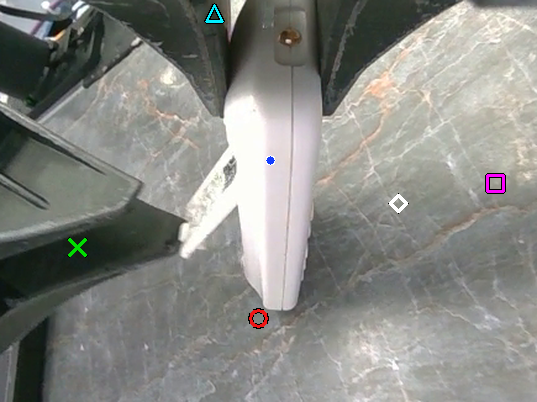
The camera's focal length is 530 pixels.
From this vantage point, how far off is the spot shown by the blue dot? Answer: 12 cm
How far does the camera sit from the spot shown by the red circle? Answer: 24 cm
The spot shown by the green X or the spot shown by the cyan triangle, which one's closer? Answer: The spot shown by the cyan triangle
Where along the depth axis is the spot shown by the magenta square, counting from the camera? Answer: 17 cm
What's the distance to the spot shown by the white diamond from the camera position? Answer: 20 cm
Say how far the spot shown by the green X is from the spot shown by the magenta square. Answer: 16 cm
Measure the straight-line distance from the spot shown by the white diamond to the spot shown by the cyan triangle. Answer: 13 cm
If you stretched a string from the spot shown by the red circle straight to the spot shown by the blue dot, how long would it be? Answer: 13 cm
